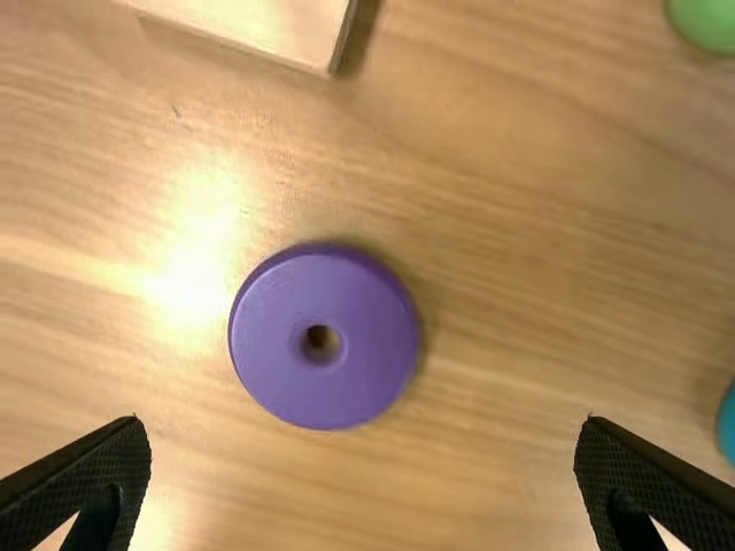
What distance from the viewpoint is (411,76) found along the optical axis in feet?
0.556

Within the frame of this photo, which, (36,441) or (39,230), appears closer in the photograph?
(39,230)

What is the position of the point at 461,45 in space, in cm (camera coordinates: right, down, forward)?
(3.8, -8.7, 16.6)

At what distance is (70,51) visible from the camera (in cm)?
17.8

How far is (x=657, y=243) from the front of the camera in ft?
0.574

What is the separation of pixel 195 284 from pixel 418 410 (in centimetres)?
11.3

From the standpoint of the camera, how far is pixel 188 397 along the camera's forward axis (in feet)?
0.676

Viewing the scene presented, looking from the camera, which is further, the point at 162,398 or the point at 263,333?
the point at 162,398

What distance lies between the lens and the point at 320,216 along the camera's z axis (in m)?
0.183

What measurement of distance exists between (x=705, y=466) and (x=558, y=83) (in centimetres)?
17.6

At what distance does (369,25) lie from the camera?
16.7 centimetres

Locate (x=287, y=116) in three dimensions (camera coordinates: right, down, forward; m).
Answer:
(-0.029, -0.064, 0.176)

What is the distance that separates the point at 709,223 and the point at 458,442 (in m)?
0.136

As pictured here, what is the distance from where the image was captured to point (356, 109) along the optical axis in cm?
17.4

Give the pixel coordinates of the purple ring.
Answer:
(277,357)

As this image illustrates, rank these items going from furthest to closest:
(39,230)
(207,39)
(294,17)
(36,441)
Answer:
(36,441) > (39,230) > (207,39) > (294,17)

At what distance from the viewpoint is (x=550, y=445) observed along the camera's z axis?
19.7 centimetres

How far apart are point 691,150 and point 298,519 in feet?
0.764

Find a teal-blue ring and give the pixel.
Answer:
(729, 426)
